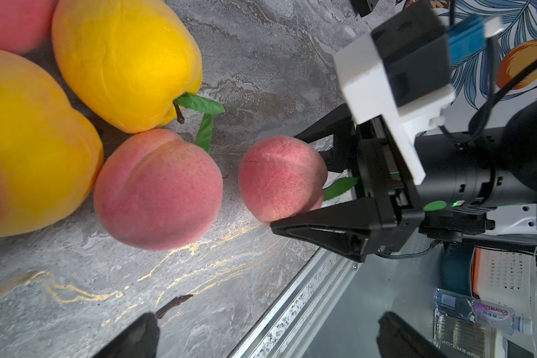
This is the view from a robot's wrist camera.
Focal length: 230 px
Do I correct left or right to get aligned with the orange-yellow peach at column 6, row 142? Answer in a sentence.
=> For alignment with the orange-yellow peach at column 6, row 142, the direction of travel is left.
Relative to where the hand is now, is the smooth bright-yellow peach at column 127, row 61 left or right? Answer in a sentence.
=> Horizontally, the smooth bright-yellow peach at column 127, row 61 is offset from the gripper to the left.
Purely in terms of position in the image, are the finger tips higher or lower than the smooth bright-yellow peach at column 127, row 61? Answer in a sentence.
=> The finger tips are lower in the image.
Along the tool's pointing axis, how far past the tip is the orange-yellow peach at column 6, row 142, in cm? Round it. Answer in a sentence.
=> The forward distance from the fingertips along the gripper's pointing direction to the orange-yellow peach at column 6, row 142 is 3 centimeters.
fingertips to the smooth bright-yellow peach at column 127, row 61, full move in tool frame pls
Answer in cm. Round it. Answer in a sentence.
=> The TCP reaches the smooth bright-yellow peach at column 127, row 61 after a tool-frame translation of 7 centimeters left, 9 centimeters up and 8 centimeters forward.
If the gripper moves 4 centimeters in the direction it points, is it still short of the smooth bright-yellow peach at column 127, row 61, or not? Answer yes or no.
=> Yes
